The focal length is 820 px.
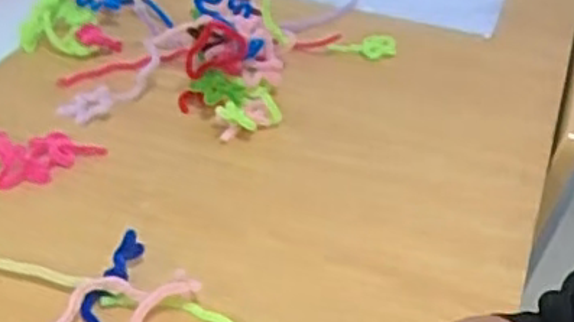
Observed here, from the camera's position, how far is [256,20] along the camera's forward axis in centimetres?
81.2

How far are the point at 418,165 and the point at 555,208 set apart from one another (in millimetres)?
123

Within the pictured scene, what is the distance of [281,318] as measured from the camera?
1.785 ft

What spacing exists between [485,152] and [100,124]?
346 millimetres

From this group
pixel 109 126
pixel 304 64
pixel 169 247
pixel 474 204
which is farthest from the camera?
pixel 304 64

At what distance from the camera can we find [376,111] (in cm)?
80.0

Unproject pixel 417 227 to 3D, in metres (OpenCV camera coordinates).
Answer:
(0.101, 0.052, 0.634)

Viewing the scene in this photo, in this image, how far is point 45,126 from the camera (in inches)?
29.41

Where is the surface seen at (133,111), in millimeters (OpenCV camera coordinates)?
(-140, -45, 759)

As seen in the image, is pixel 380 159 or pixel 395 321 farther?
pixel 380 159

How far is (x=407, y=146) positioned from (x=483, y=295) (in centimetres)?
21.0

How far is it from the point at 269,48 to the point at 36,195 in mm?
281

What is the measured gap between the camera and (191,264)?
0.58 meters

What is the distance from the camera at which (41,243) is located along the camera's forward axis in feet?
1.98

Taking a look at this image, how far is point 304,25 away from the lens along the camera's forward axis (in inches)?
36.76

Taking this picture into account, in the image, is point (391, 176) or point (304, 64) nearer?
point (391, 176)

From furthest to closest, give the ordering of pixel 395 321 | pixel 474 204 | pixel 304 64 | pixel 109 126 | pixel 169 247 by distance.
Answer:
pixel 304 64, pixel 109 126, pixel 474 204, pixel 169 247, pixel 395 321

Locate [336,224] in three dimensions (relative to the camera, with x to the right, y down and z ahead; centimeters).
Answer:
(3.9, 5.0, 64.2)

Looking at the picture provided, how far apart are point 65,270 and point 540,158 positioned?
1.370 ft

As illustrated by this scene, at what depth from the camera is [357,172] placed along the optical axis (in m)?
0.70

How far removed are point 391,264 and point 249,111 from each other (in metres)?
0.23

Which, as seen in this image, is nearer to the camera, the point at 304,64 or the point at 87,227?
the point at 87,227

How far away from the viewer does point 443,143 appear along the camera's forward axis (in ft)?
2.42
